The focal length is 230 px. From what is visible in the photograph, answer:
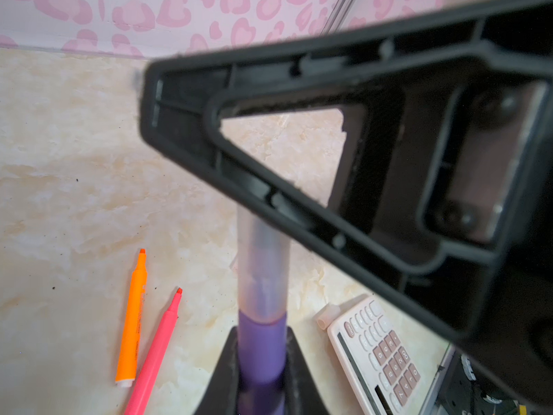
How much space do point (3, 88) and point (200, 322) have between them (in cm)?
39.5

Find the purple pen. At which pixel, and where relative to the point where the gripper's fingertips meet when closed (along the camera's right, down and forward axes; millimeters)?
[262,353], offset (4, -12, -29)

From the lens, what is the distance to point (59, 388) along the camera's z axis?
180mm

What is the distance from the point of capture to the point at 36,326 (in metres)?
0.191

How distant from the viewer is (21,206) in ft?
0.755

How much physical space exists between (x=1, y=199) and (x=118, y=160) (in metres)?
0.122

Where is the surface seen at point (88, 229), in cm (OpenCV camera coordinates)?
(-21.5, 2.3, 25.0)

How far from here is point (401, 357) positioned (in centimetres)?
33.6

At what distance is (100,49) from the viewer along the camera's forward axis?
1.375 ft

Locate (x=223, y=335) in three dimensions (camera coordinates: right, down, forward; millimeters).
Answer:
(-61, 136, 260)

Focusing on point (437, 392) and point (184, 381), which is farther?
point (437, 392)

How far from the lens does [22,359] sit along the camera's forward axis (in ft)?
0.583

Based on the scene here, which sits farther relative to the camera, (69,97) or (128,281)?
(69,97)

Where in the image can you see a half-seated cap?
[262,265]

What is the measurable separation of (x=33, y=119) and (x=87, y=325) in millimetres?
269

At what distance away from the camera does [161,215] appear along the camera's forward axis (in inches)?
11.74

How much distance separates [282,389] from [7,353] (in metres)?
0.258

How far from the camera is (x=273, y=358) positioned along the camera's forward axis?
6.6 cm
